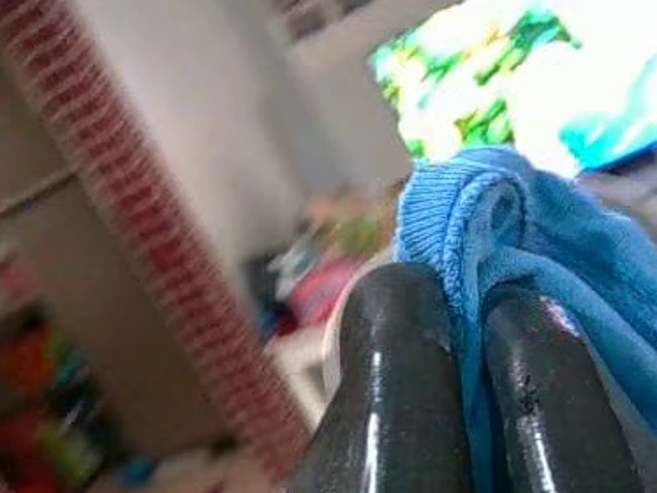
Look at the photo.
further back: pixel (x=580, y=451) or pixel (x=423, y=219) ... pixel (x=423, y=219)
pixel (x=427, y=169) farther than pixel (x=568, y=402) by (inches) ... 1.5
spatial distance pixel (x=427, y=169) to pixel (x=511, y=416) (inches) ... 1.8
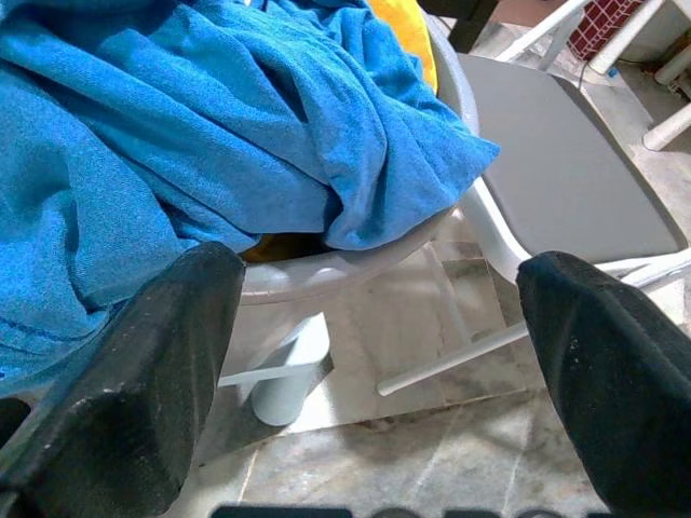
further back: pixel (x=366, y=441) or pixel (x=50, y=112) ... pixel (x=366, y=441)
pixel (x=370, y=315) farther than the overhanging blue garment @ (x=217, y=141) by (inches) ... 29.8
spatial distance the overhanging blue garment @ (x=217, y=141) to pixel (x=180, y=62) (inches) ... 1.1
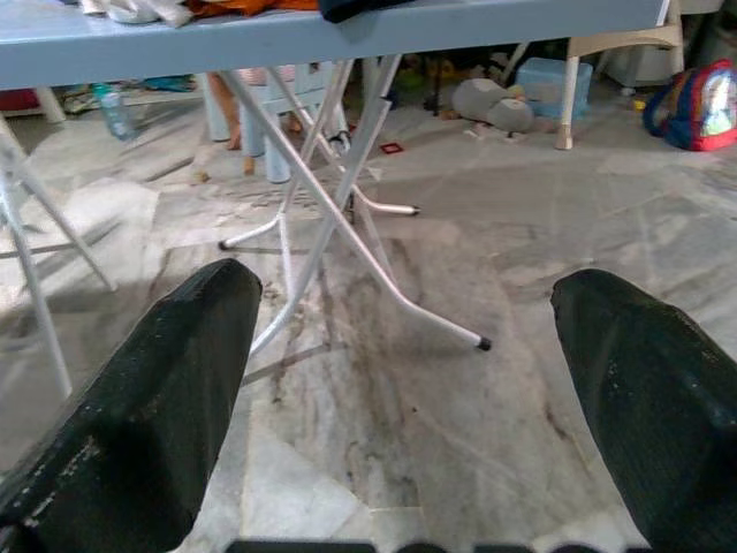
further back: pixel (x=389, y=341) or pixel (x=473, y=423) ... pixel (x=389, y=341)
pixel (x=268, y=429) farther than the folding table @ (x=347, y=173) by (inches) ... 5.2
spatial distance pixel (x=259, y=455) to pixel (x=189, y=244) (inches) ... 29.2
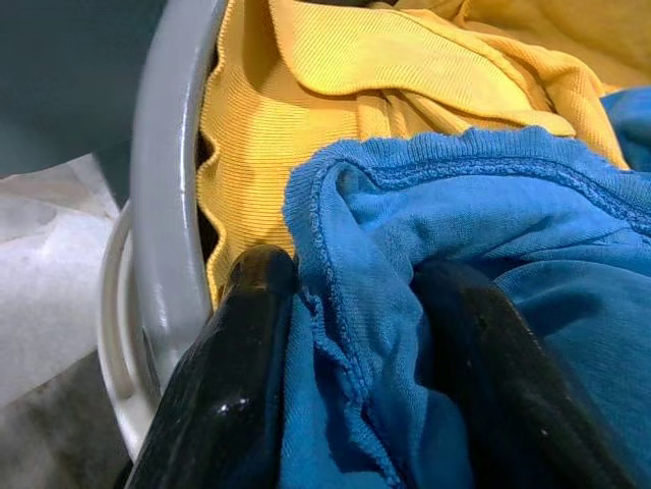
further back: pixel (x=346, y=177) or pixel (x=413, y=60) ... pixel (x=413, y=60)
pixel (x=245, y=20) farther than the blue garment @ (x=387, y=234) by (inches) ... 1.2
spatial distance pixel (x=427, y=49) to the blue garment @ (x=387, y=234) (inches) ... 3.5
